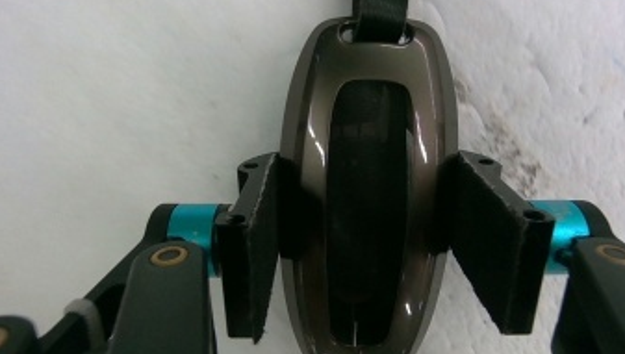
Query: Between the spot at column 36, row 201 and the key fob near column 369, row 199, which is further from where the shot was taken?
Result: the spot at column 36, row 201
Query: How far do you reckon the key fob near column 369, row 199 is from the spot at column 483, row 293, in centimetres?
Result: 3.0cm
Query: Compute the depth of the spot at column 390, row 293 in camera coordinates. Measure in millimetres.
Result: 89mm
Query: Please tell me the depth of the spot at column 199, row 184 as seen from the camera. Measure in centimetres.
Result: 11.8cm
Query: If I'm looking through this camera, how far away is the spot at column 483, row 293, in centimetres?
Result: 8.1cm
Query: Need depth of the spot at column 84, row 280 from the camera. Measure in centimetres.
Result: 12.5cm
